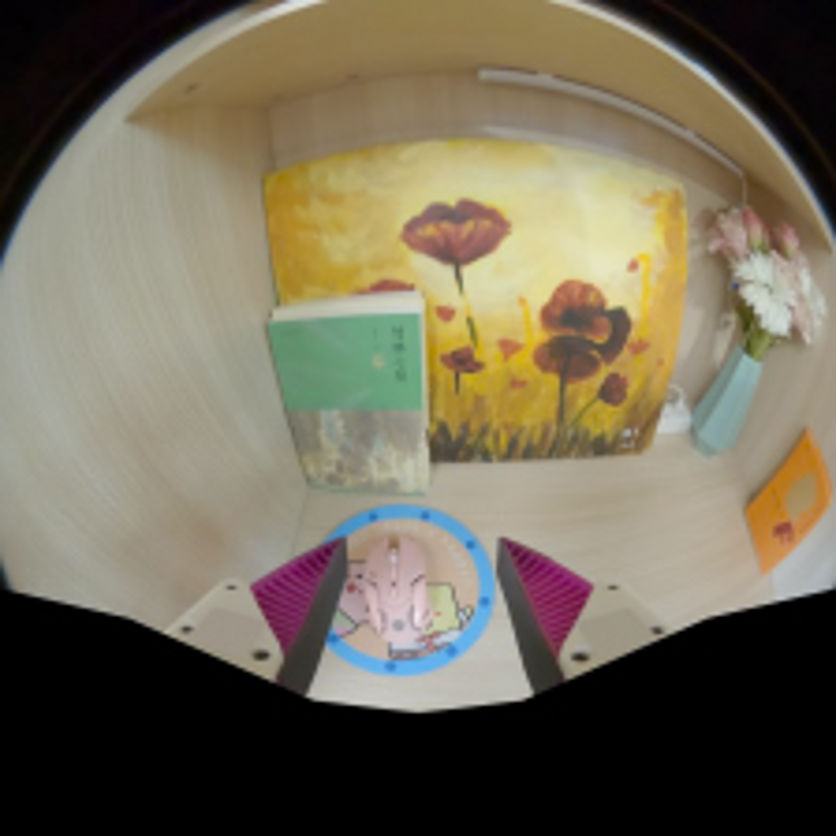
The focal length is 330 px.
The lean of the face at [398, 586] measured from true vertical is 83 deg.
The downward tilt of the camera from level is 44 deg.
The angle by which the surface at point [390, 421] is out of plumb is 13 deg.
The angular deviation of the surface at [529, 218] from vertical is 12 deg.
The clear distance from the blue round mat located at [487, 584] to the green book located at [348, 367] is 0.019 m.
